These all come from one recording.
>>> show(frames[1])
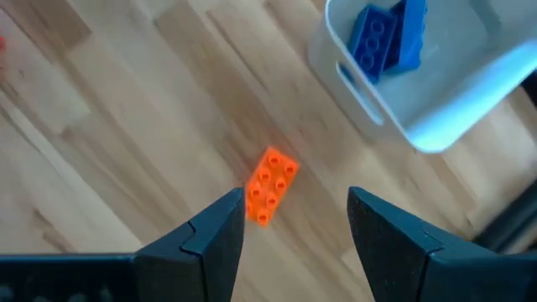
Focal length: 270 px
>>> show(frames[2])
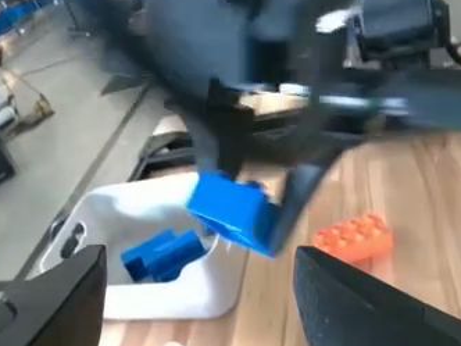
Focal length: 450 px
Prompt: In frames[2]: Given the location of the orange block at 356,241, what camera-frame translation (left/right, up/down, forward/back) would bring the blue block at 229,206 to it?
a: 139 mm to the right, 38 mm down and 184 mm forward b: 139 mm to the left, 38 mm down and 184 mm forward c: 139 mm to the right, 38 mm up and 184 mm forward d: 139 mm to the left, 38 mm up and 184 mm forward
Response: a: 139 mm to the right, 38 mm down and 184 mm forward

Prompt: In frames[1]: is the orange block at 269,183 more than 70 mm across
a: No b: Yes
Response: a: No

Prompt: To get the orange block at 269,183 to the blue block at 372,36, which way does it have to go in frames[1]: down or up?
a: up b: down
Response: a: up

